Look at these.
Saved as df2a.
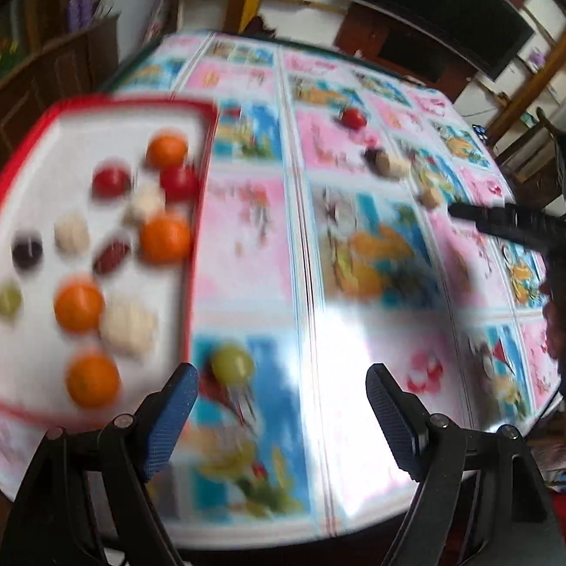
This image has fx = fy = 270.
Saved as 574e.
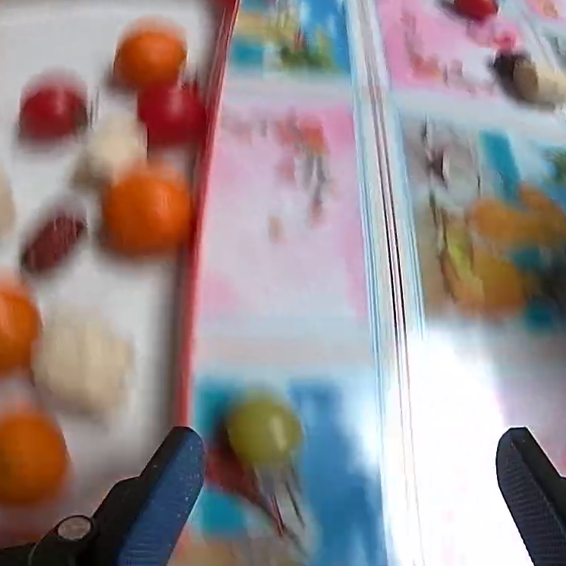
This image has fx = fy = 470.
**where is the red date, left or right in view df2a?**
left

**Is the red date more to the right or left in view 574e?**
left

